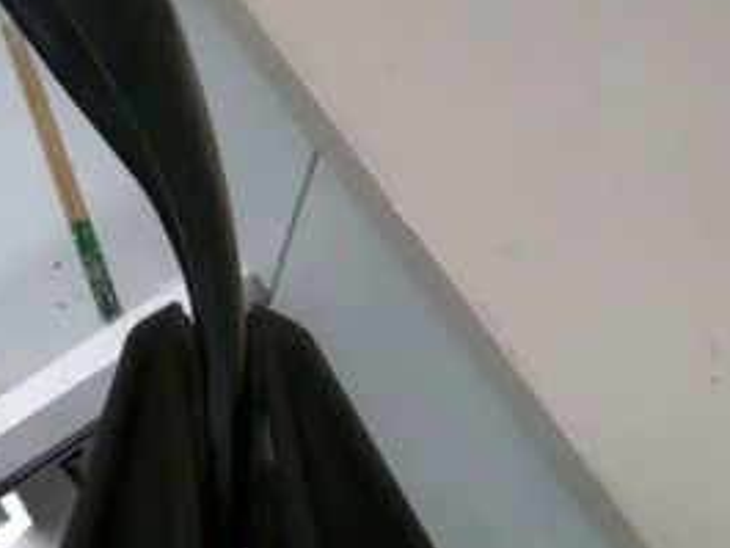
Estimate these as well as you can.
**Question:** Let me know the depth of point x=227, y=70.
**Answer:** About 29.7cm from the camera.

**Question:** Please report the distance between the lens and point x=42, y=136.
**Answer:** Somewhere near 59.1cm.

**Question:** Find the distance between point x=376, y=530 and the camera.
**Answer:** Looks like 9.3cm.

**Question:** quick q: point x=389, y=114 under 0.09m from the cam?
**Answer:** No.

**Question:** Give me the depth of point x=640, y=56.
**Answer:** Point x=640, y=56 sits about 21.0cm away.

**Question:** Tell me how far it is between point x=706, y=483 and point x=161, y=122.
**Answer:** roughly 13.6cm

